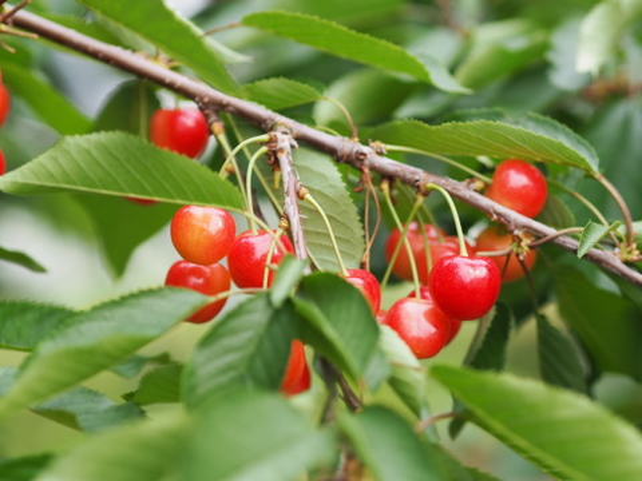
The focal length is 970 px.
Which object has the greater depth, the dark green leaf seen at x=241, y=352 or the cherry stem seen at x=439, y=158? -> cherry stem
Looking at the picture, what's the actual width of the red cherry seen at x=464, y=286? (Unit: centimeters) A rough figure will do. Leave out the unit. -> 2
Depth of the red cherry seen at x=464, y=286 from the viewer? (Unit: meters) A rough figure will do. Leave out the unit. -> 0.29
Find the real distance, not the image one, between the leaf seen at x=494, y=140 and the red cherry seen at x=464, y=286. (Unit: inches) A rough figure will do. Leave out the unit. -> 2
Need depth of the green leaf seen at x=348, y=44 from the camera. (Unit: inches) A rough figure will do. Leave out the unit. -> 14
